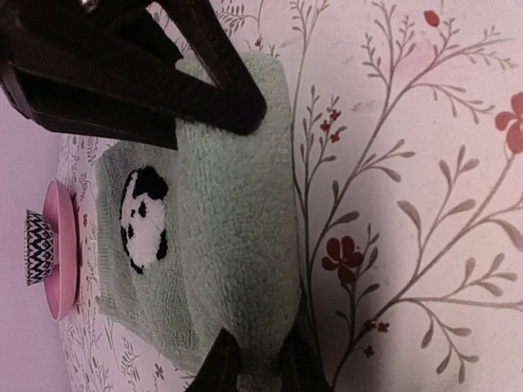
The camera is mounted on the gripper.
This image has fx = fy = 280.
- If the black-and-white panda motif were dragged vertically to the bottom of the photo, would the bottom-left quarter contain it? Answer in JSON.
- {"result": "yes"}
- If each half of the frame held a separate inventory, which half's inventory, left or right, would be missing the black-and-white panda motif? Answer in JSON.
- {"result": "right"}
